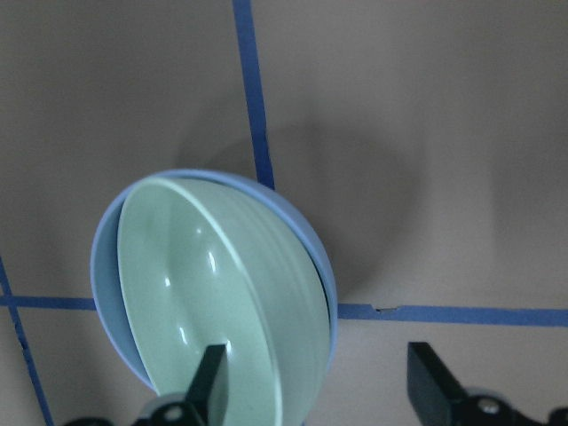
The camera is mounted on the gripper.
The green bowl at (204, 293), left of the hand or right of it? Left.
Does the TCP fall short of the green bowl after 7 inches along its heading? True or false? False.
